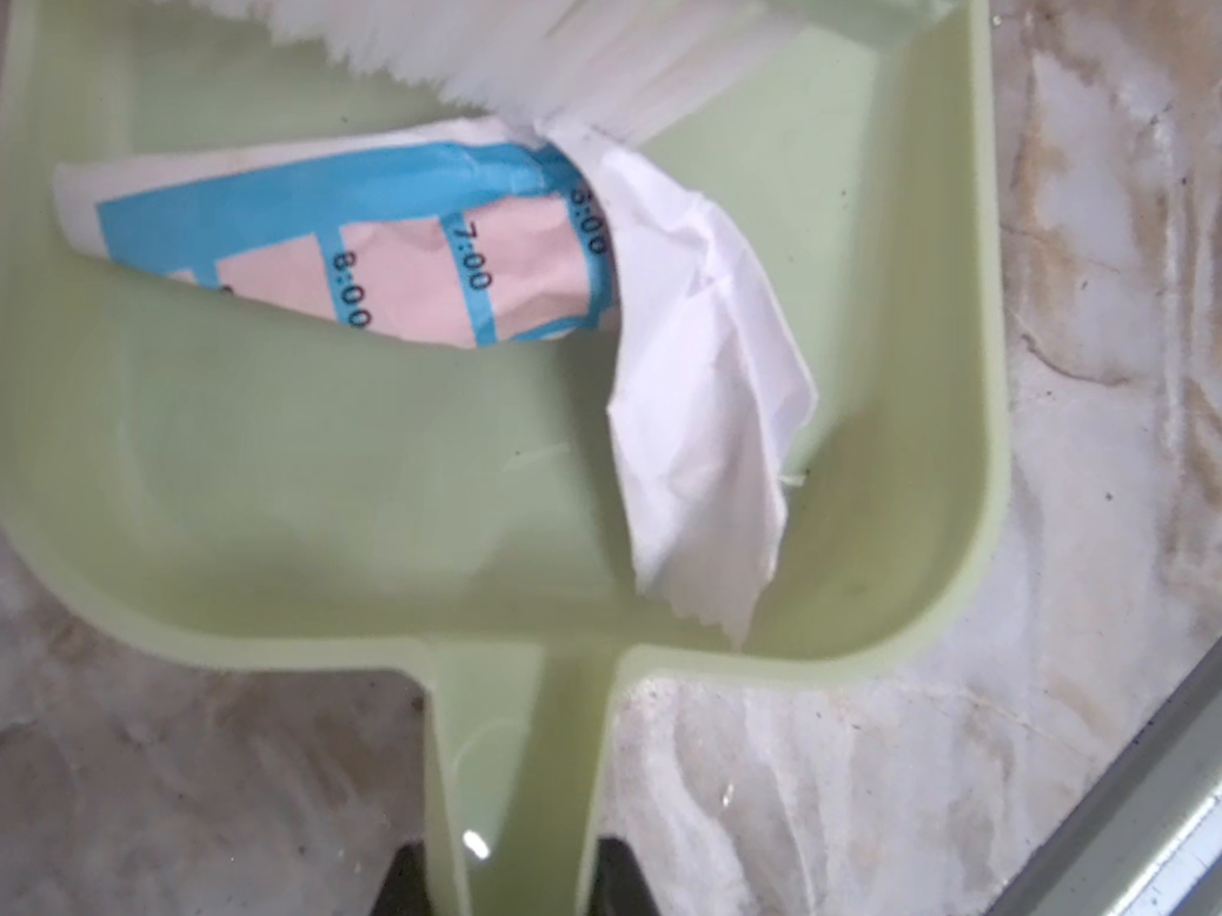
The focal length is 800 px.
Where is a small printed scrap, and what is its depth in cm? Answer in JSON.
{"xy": [436, 232], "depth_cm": 10.4}
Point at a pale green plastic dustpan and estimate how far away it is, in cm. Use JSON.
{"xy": [318, 462], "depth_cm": 10.8}
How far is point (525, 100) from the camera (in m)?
0.103
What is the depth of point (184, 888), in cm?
12.5
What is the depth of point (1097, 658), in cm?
13.8
